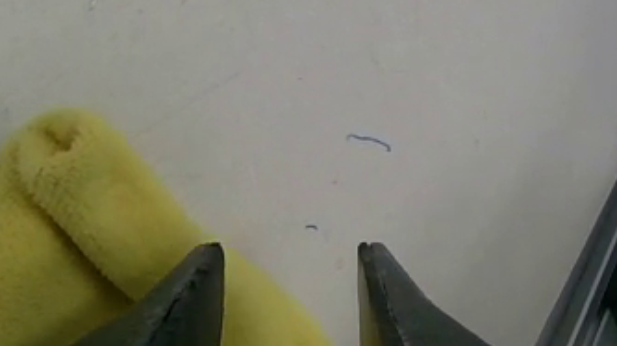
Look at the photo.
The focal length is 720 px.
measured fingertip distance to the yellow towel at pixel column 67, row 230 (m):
0.048
